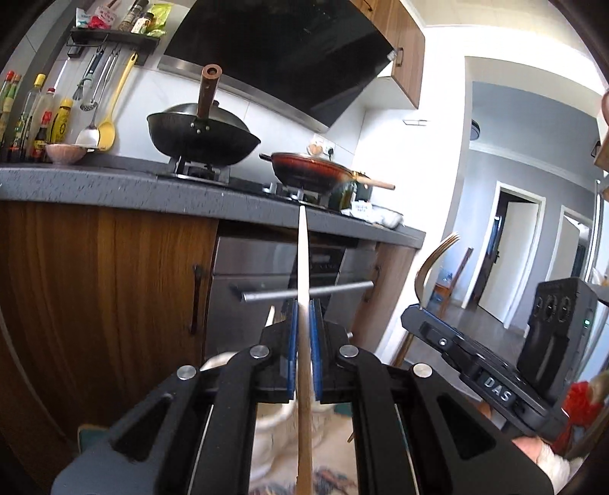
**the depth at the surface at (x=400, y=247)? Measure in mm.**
968 mm.

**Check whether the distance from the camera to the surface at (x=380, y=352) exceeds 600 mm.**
Yes.

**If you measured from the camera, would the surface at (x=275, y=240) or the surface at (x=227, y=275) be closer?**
The surface at (x=227, y=275).

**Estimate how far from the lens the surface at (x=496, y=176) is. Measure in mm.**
2576 mm.

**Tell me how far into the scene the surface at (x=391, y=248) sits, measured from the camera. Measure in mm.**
901 mm.

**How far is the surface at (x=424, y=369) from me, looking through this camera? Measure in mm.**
64 mm.

